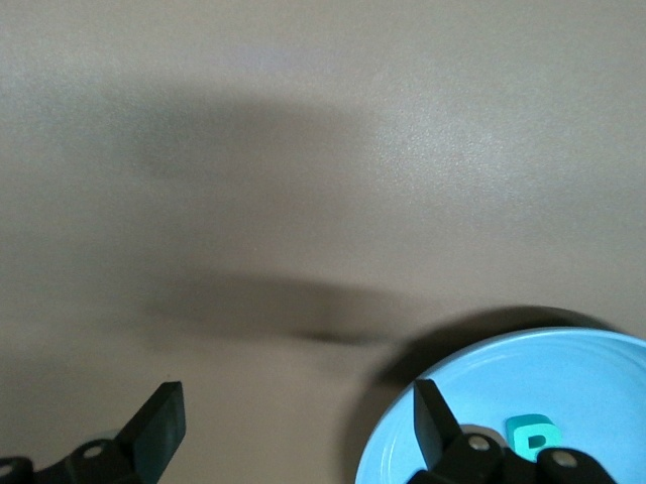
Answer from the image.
(1) does the tool need to go right to center on the blue plate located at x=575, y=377
A: No
B: Yes
Solution: B
(2) tcp to the blue plate along the approach axis, how far
A: 19 mm
B: 40 mm
C: 86 mm
D: 184 mm
Solution: B
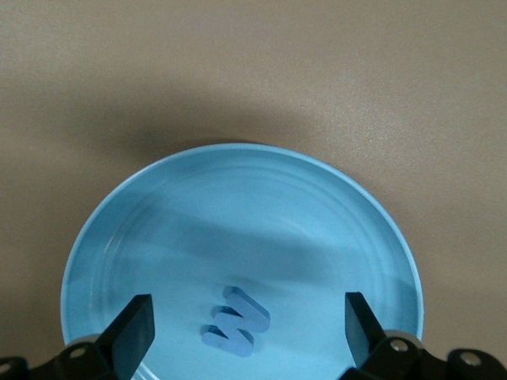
(3) tcp to the blue plate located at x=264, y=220 along the approach axis, how far
A: 28 mm
B: 16 mm
Solution: A
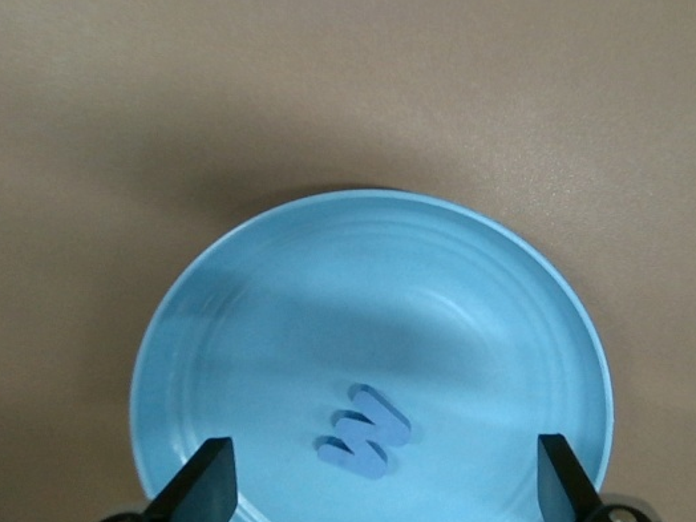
(4) tcp to the blue plate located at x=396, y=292 along the approach axis, how far
A: 146 mm
B: 62 mm
C: 95 mm
D: 225 mm
Solution: B
